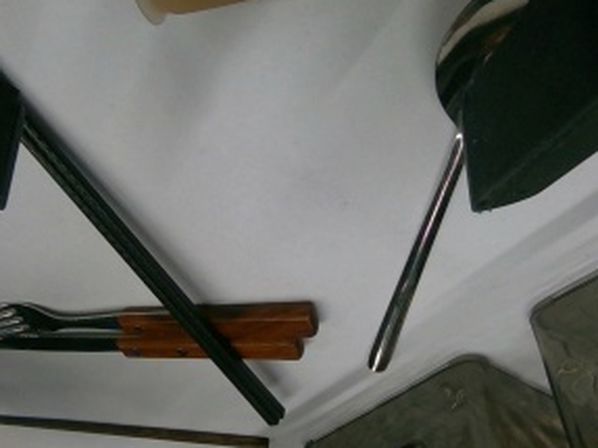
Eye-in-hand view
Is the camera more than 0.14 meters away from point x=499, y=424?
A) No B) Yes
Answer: B
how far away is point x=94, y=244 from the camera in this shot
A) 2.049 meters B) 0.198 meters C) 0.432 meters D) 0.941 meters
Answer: B
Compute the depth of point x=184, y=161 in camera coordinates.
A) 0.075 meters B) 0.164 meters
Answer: B
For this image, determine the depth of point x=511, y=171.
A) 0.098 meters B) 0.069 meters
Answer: B
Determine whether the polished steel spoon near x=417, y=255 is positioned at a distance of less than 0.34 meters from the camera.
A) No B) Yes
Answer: B
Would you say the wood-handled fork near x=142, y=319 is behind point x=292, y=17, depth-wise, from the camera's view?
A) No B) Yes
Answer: B
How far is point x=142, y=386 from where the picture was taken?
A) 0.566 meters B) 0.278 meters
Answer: B
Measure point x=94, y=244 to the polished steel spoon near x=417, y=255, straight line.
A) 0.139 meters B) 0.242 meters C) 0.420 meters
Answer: A
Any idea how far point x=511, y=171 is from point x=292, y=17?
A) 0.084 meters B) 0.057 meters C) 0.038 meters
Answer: A
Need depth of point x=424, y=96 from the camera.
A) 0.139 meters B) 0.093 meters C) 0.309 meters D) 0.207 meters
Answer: A
